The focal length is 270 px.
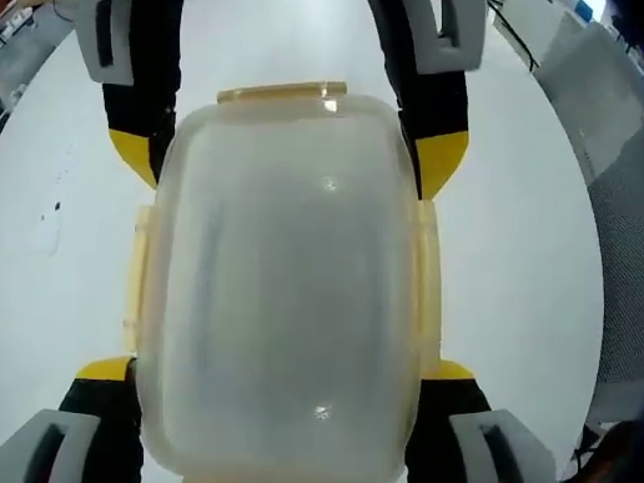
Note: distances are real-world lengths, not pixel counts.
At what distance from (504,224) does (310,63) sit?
212mm

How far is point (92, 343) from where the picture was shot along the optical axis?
141mm

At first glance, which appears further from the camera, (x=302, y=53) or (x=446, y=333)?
(x=302, y=53)

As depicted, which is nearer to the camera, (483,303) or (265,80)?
(483,303)

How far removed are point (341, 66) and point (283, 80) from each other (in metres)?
0.05

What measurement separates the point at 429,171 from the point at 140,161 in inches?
4.87

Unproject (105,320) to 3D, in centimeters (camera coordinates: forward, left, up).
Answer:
(14.6, 16.3, -6.3)

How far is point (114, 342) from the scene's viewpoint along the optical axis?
142mm

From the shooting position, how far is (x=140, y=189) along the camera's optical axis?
17.3cm

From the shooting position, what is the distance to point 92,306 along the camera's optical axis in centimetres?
14.9

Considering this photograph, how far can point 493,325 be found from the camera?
14.4cm

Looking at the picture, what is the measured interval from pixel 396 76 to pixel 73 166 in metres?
0.32

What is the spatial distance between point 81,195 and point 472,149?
0.35 m

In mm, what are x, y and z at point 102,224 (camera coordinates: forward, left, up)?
(167, 183, 14)

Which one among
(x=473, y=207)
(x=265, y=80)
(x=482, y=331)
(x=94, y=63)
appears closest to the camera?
(x=94, y=63)

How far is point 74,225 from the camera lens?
0.549 ft

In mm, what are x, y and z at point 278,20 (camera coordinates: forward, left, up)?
(230, 40, 261)

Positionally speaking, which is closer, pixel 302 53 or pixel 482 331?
pixel 482 331

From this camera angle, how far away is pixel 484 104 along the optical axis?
19.2 centimetres

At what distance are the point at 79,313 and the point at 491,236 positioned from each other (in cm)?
32.9

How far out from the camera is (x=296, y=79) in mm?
197

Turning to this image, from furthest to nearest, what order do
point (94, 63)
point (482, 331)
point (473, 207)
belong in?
point (473, 207) > point (482, 331) > point (94, 63)

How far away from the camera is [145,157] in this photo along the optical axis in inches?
3.64
